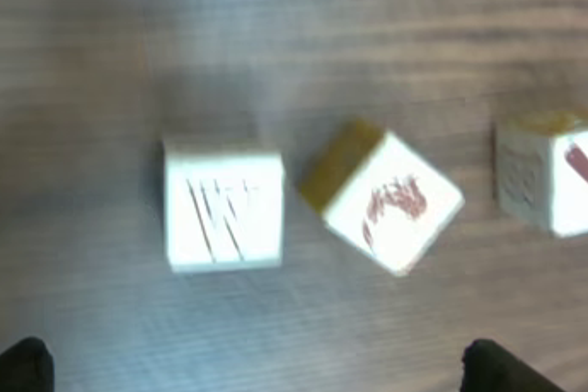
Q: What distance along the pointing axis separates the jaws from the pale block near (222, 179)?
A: Around 0.055 metres
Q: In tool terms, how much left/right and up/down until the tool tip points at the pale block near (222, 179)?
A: Left by 0.006 metres, then up by 0.009 metres
